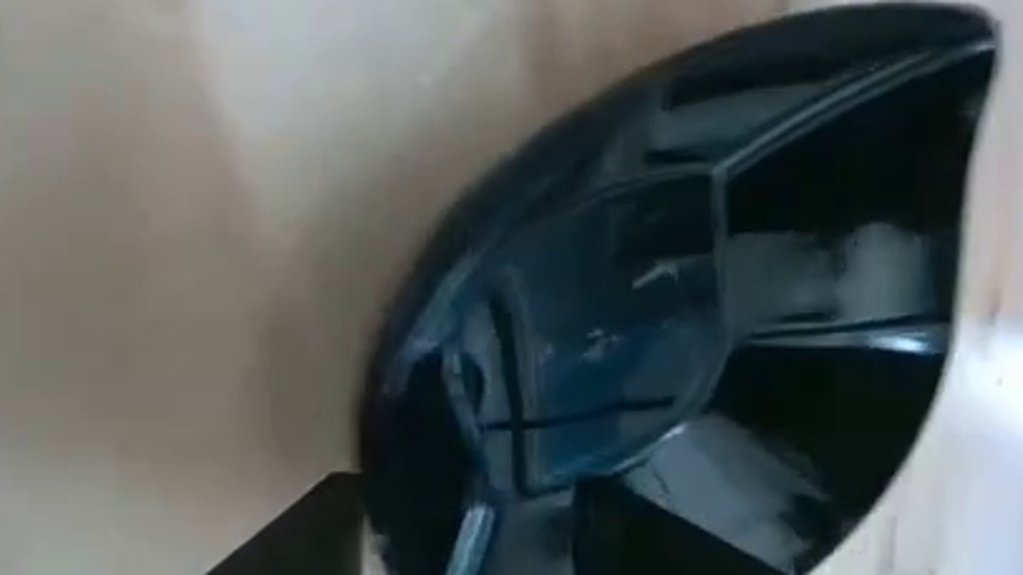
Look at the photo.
**Could a parallel gripper set to 20 cm close around the glossy black mini plate at pixel (691,288)?
A: Yes
B: No**
A: Yes

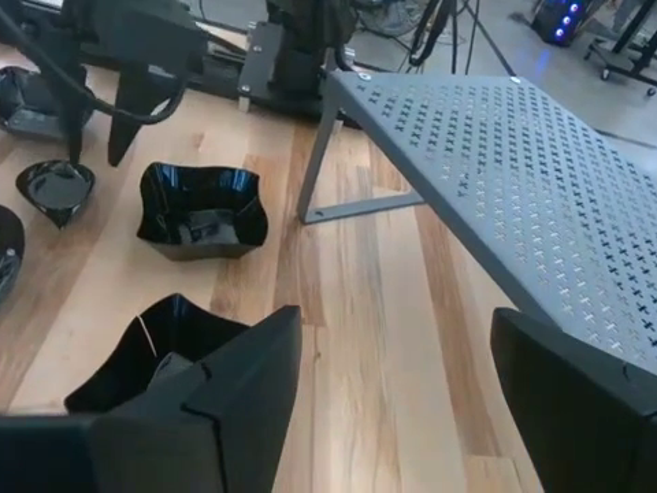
**Could a parallel gripper set to 20 cm close around the wavy-rimmed square plate at pixel (201,207)?
A: No
B: Yes**
B: Yes

